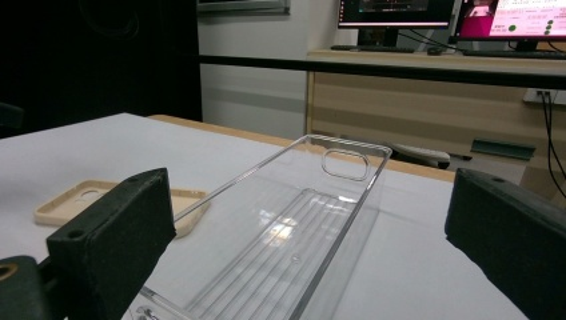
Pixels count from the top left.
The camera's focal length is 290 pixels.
The camera sees the spot at pixel (534, 19) at a depth of 1.273 meters.
The 3D distance between the phone case at (74, 200) and the spot at pixel (333, 112) comes to 1.352 meters.
A straight line from the spot at pixel (534, 19) to the tray at (301, 226) would be 1.620 meters long.
From the spot at pixel (339, 282) to the spot at pixel (467, 67) it is 1.253 meters.
In camera coordinates, the tray at (301, 226) has a depth of 0.294 meters.
